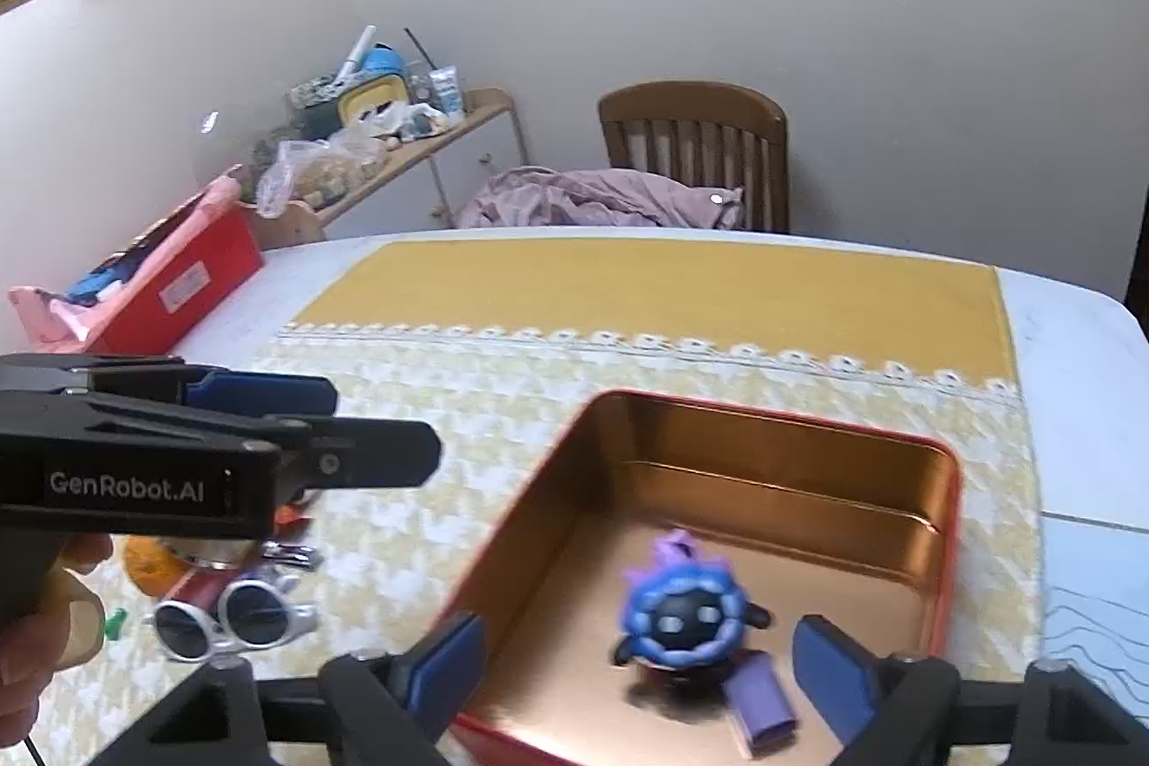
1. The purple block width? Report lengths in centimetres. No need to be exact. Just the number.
2
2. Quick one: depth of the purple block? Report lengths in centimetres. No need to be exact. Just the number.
24
